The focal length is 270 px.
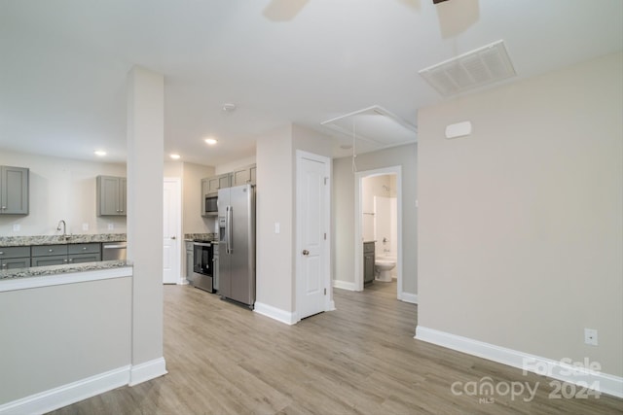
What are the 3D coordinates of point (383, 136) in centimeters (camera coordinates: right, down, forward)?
(112, -111, 429)

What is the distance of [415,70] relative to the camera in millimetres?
2389

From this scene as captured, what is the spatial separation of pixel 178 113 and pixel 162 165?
1186mm

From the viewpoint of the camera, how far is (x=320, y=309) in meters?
4.01

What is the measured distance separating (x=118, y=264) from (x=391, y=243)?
18.7ft

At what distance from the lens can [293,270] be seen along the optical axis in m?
3.62

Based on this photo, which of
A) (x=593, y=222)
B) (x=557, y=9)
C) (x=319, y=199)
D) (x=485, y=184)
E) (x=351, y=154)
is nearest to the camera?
(x=557, y=9)

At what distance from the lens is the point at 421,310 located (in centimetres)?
310

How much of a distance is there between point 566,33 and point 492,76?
0.57 metres

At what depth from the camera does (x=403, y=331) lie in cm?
330

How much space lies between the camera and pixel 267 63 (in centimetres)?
226

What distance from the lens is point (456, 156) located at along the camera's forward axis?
115 inches

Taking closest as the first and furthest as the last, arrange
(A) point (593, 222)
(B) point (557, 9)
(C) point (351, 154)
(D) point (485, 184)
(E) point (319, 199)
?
(B) point (557, 9), (A) point (593, 222), (D) point (485, 184), (E) point (319, 199), (C) point (351, 154)

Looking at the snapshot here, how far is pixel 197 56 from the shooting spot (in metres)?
2.17

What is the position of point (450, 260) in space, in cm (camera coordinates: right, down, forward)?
(148, 57, 292)

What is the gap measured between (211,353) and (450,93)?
358 centimetres

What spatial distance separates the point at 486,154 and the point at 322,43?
6.31 ft

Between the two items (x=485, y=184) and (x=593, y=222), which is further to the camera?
(x=485, y=184)

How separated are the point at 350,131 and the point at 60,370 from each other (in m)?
3.89

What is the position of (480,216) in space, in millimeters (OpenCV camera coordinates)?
(1692, 88, 2744)

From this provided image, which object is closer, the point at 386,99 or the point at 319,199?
the point at 386,99

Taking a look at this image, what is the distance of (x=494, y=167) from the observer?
2676mm

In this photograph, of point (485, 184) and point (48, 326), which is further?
point (485, 184)
